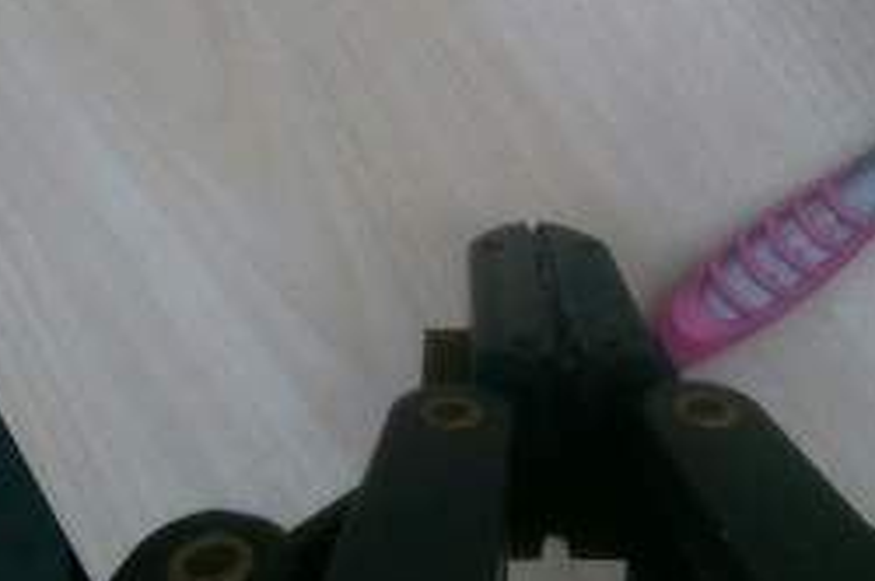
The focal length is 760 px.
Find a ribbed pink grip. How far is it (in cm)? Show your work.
Location: (792, 246)
Opposite edges: (745, 232), (796, 303)
Span in the image = sqrt((796 - 745)^2 + (303 - 232)^2) = 87 px
True span ≈ 1.2 cm
Depth = focal length * true span / span in the image = 760 * 1.2 / 87 = 10.5 cm
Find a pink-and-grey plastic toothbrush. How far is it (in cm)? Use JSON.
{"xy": [757, 278], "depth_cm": 10.9}
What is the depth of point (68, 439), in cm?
13.4
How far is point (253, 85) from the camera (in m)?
0.133
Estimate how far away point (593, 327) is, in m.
0.079
